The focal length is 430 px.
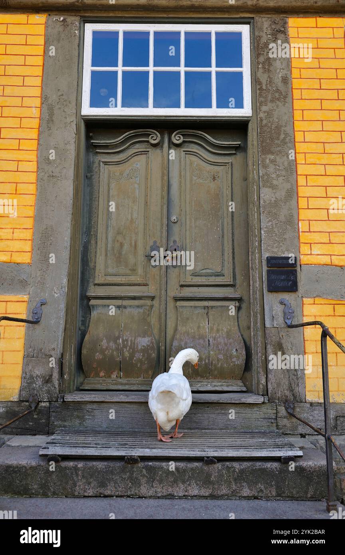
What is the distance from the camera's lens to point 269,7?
13.8 ft

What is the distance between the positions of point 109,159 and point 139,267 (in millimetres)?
1147

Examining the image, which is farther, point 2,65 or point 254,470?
point 2,65

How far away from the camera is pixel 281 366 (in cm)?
371

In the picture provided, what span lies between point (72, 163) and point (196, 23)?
1905 mm

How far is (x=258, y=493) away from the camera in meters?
2.87

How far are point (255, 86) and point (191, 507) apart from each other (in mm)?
3661

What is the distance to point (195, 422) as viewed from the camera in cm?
362

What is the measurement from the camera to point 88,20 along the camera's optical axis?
429 cm

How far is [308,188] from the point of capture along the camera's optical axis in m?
3.96

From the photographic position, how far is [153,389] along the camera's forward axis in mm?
3023

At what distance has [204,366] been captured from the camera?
400 cm

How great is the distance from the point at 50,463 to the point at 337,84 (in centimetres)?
407

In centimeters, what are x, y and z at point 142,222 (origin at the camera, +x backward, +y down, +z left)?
(-423, -54, 29)

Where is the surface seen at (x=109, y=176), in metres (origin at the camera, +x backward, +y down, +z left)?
(-4.32, -1.01, 0.63)

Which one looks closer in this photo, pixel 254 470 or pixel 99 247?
pixel 254 470

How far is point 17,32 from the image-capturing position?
419cm

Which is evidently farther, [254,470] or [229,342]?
[229,342]

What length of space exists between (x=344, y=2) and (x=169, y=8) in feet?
5.48

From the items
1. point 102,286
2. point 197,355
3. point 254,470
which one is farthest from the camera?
point 102,286

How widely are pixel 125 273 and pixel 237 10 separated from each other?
9.22 ft

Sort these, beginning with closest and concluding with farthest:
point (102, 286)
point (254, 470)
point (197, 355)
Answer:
point (254, 470) < point (197, 355) < point (102, 286)

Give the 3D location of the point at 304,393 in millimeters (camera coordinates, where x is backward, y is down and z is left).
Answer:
(-3666, 976, -1118)
